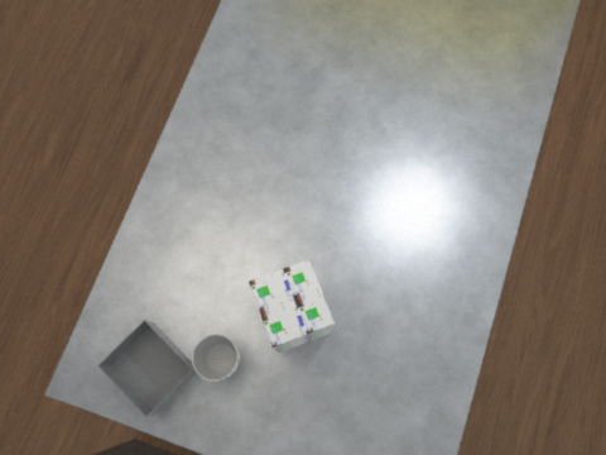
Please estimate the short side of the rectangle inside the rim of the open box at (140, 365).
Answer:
12 centimeters.
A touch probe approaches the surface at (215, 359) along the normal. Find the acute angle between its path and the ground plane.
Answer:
89 degrees.
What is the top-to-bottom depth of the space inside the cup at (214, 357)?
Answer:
8 centimeters.
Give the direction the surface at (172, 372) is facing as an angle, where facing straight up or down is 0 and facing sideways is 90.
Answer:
0 degrees.
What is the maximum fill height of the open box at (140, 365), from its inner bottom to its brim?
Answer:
7 centimeters.
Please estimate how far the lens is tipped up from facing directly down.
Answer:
14 degrees.
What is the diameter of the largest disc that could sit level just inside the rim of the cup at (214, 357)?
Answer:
8 centimeters.
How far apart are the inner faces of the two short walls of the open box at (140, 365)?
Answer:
14 centimeters.
